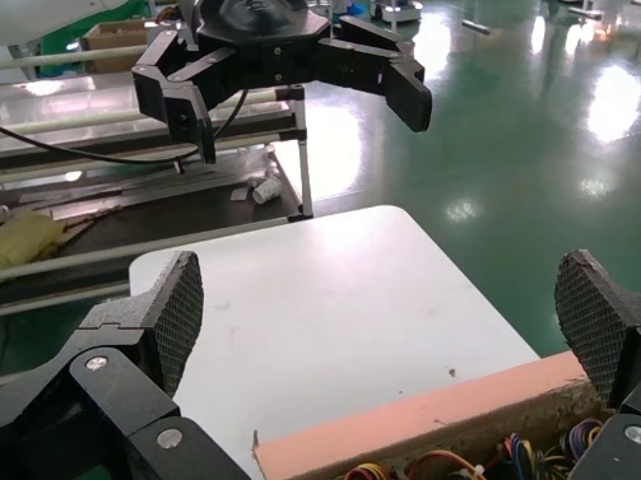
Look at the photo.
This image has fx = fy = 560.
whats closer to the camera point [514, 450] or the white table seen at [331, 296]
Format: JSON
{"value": "point [514, 450]"}

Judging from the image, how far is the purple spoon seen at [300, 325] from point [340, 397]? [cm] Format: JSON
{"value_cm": null}

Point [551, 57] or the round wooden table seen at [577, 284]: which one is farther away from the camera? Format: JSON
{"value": null}

